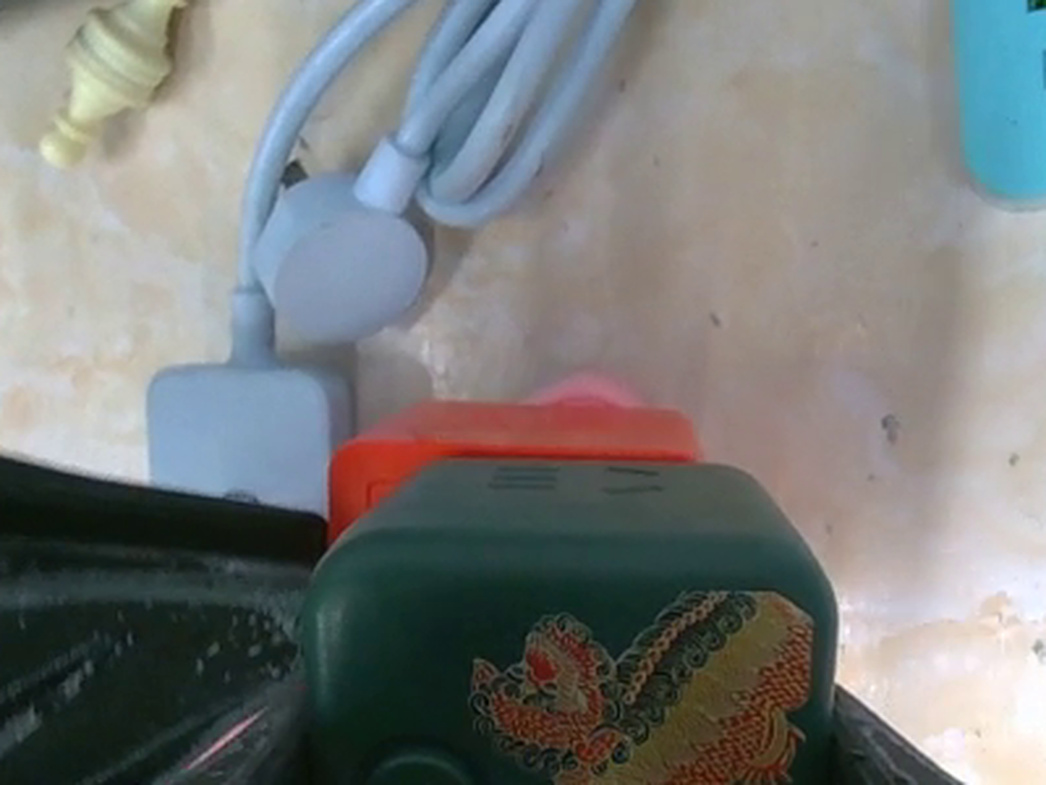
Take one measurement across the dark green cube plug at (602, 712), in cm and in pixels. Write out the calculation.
Actual span ≈ 5.5 cm
Edges: (308, 707), (836, 716)
Span in the image = √((836 - 308)² + (716 - 707)²) = 528 px
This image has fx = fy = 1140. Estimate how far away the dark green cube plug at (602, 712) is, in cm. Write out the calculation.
Depth = focal length · actual span / span in the image = 1140 · 5.5 / 528 = 11.9 cm
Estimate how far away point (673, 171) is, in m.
0.244
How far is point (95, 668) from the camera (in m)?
0.155
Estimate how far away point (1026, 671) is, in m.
0.241
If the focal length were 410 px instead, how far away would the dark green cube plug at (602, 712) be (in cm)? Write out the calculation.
Depth = focal length · actual span / span in the image = 410 · 5.5 / 528 = 4.3 cm
